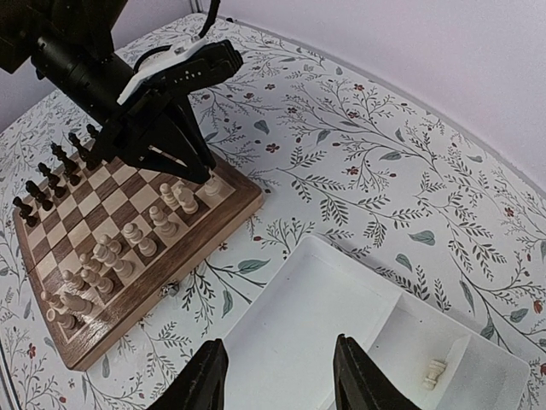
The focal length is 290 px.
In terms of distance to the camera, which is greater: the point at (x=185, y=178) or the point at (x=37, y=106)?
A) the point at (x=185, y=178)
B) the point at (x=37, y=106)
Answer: B
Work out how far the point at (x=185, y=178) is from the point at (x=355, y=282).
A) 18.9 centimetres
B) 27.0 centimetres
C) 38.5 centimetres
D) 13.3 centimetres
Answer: A
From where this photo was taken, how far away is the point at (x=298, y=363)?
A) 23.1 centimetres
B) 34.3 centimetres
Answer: A
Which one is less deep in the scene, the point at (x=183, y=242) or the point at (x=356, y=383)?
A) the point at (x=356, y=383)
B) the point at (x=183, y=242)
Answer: A
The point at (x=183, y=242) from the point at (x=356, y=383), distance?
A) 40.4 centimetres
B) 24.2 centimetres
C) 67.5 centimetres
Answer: B
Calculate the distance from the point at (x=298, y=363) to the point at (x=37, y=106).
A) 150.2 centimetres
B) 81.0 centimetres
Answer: B
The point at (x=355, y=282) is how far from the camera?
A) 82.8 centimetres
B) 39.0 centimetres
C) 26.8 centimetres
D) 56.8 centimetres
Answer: C
